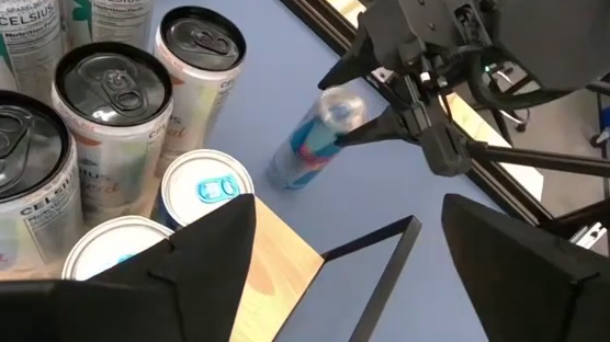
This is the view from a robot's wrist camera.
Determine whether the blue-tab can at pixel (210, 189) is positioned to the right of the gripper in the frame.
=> No.
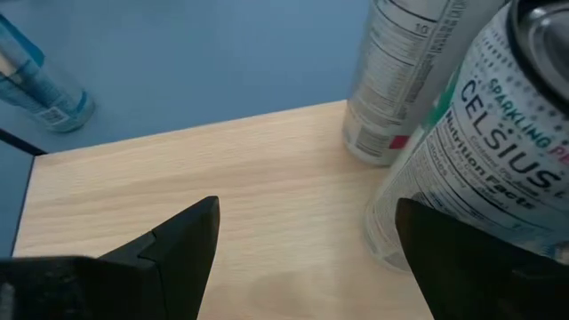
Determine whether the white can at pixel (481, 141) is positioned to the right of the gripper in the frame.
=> Yes.
